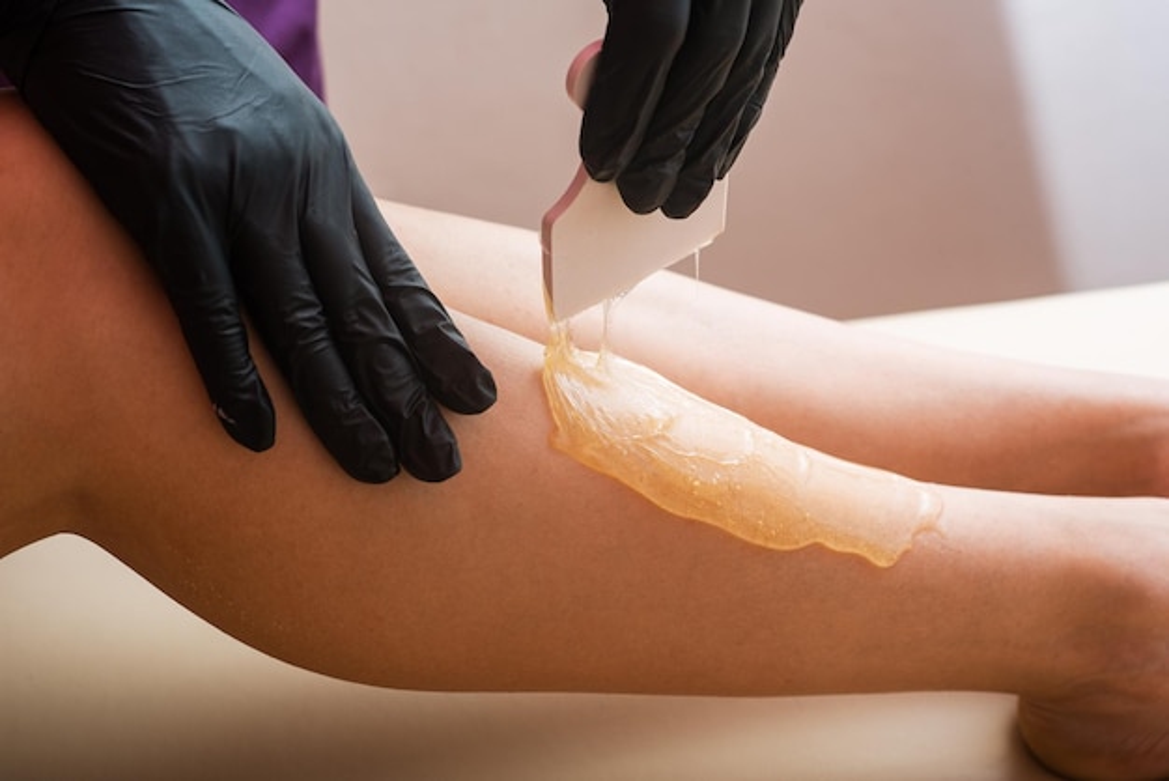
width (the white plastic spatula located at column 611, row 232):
5.0cm
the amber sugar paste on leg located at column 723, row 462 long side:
12.6cm
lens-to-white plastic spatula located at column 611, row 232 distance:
63.8cm
